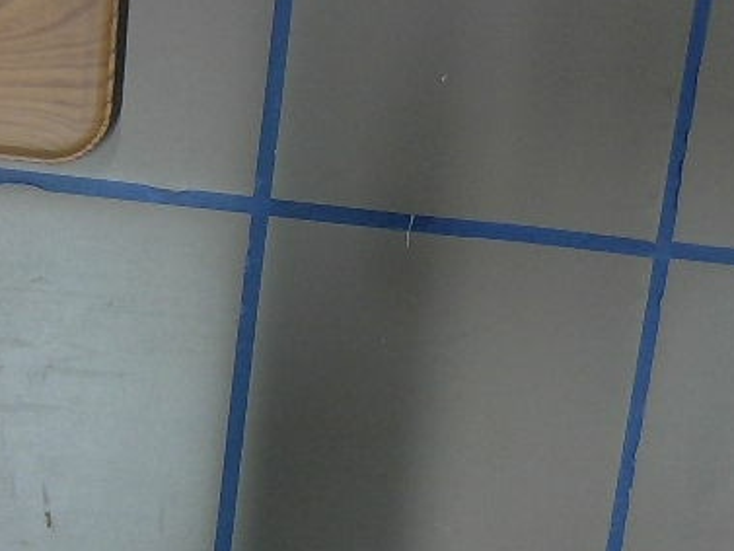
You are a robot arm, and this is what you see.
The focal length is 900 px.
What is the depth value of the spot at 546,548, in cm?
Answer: 56.0 cm
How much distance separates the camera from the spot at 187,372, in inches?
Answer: 20.3 in
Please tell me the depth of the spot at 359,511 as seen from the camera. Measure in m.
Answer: 0.540 m
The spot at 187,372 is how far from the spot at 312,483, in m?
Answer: 0.100 m
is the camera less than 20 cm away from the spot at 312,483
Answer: no
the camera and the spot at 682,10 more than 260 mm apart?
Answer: yes
